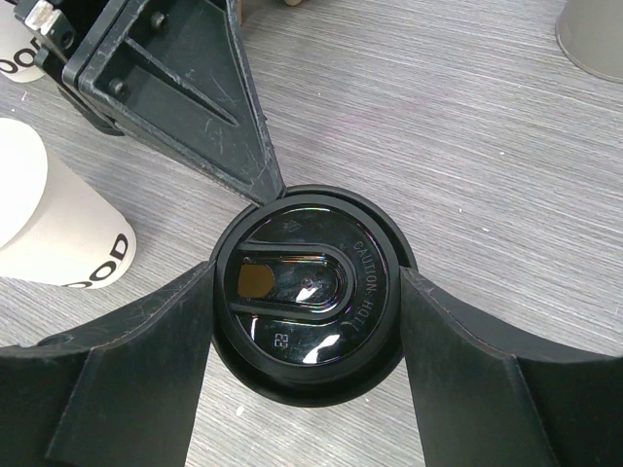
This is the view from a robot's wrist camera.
Q: Report the depth value at the glossy lid at x=307, y=293. [cm]
A: 14.1 cm
Q: What's the distance between the spot at x=10, y=300 and the glossy lid at x=307, y=293? [cm]
A: 28.3 cm
Q: Who's farther from the camera here, the spot at x=22, y=115 or the spot at x=468, y=148?
A: the spot at x=22, y=115
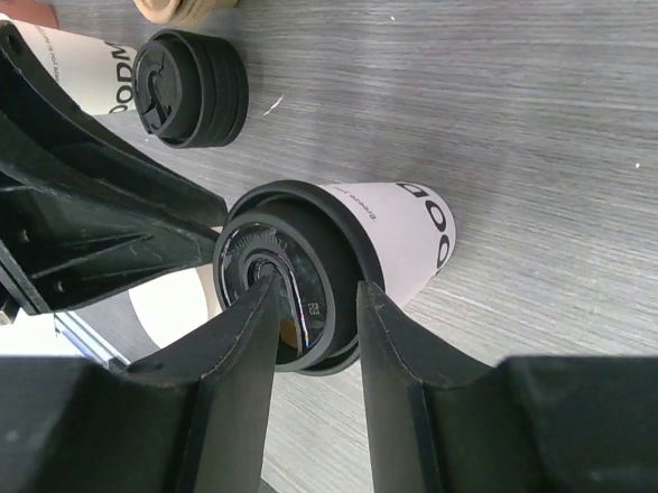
Q: Report the depth value at the spot at x=118, y=143. [cm]
A: 19.7 cm
Q: What's the distance between the spot at x=448, y=467 and the spot at x=249, y=54? [cm]
A: 34.1 cm
Q: Who's farther from the camera here, the spot at x=249, y=54 or the spot at x=589, y=184?
A: the spot at x=249, y=54
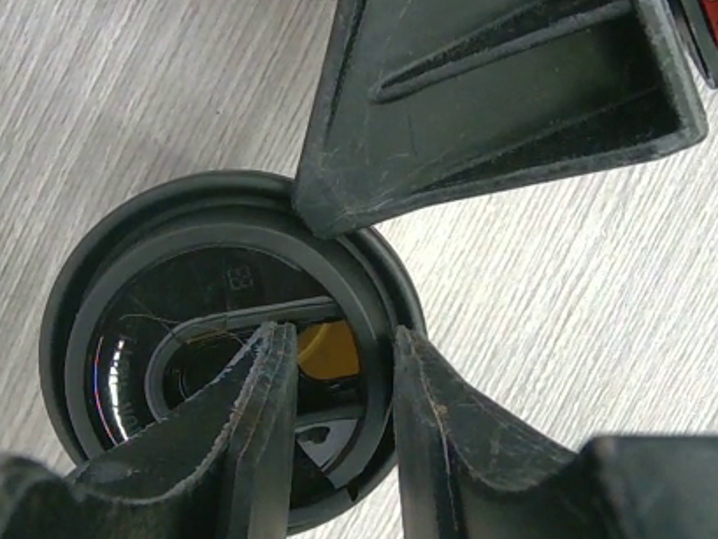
Q: Report the depth value at the lid at x=146, y=299. [cm]
A: 15.2 cm
Q: What's the distance between the spot at x=343, y=341 and the lid at x=146, y=299? [cm]
A: 4.4 cm
Q: Who's farther from the camera here, the spot at x=378, y=188 or the spot at x=643, y=32?
A: the spot at x=378, y=188
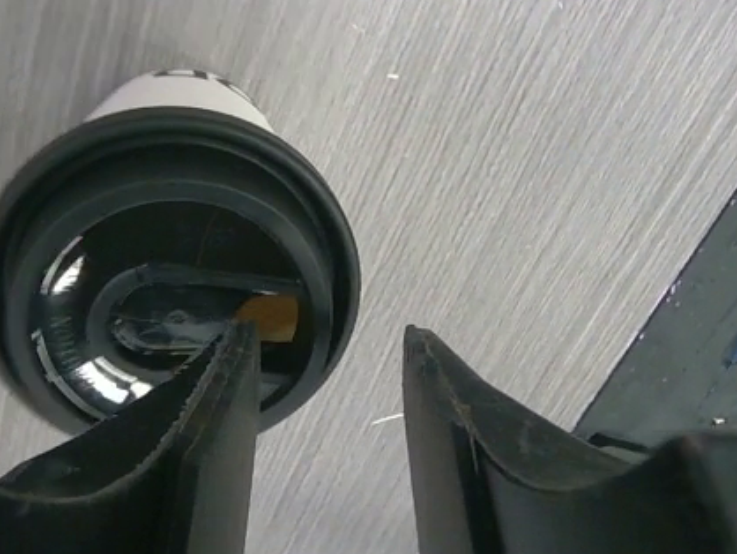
Q: Report the depth value at the spot at x=438, y=311. [cm]
A: 32.2 cm
Q: What's the distance between the black-lidded cream paper cup at x=159, y=249 and the spot at x=304, y=509? [cm]
A: 25.0 cm
Q: Who's farther from the camera here, the spot at x=642, y=97 or the black-lidded cream paper cup at x=159, y=249?
A: the spot at x=642, y=97
